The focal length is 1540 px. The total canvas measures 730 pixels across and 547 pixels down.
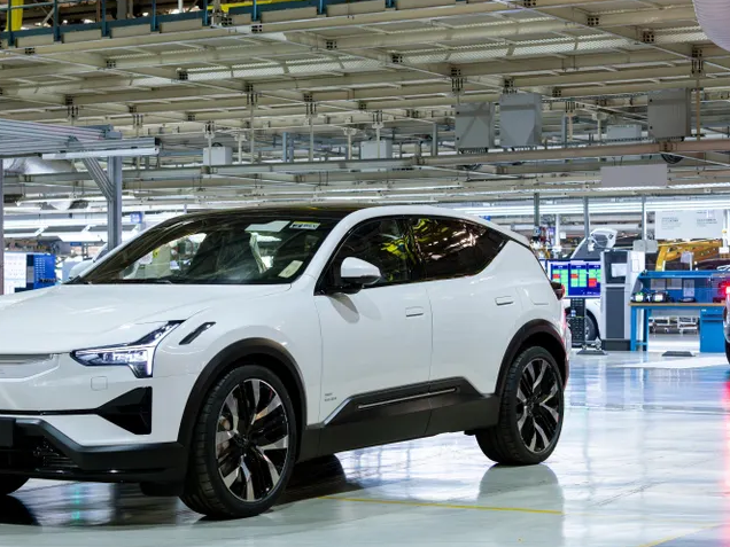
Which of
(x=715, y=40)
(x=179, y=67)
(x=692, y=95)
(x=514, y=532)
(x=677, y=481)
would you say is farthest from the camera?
(x=692, y=95)

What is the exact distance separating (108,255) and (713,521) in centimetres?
374

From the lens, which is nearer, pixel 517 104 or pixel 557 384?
pixel 557 384

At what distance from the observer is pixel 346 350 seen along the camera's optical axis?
25.9 ft

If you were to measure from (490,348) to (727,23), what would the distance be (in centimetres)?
566

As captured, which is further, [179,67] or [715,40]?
[179,67]

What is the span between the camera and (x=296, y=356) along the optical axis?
7.53 metres

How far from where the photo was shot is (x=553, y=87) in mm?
22509

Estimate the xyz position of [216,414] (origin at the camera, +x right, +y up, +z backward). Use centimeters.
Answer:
(-69, -65, -710)

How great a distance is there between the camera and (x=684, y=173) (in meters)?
28.7

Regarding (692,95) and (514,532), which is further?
(692,95)

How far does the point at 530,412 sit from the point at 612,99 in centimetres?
1638

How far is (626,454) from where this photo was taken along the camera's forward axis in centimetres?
1034

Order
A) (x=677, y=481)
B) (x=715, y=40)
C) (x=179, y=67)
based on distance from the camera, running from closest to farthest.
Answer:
(x=677, y=481)
(x=715, y=40)
(x=179, y=67)

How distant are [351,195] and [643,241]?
22.1 ft

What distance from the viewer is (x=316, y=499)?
26.7 ft

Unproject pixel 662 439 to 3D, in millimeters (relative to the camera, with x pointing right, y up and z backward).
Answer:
(2230, -1245, -11418)

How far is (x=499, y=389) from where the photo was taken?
30.2 feet

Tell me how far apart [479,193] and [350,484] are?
24.2m

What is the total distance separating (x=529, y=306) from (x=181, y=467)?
3120 millimetres

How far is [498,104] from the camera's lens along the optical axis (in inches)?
856

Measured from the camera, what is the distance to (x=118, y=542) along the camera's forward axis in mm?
6709

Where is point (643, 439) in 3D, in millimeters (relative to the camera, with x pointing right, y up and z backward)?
(2084, -1245, -11422)
